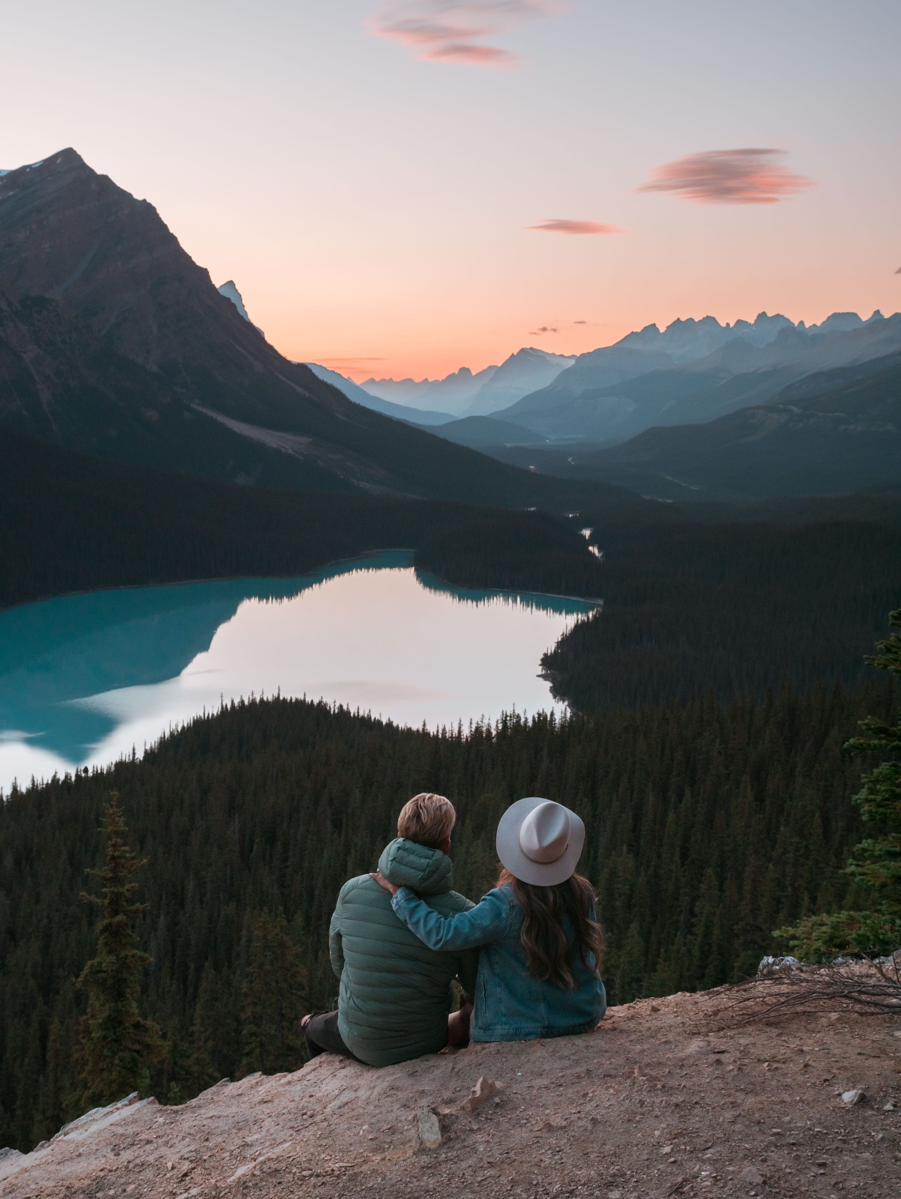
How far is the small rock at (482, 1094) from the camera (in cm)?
814.1
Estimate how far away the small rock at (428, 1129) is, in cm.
784.0
